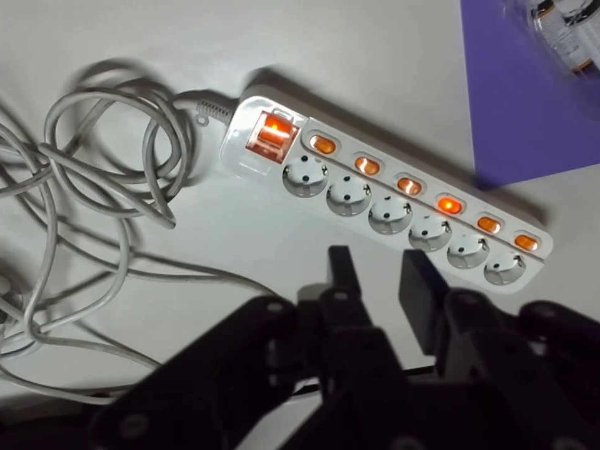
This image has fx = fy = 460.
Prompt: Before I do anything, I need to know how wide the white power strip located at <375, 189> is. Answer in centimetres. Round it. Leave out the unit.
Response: 8

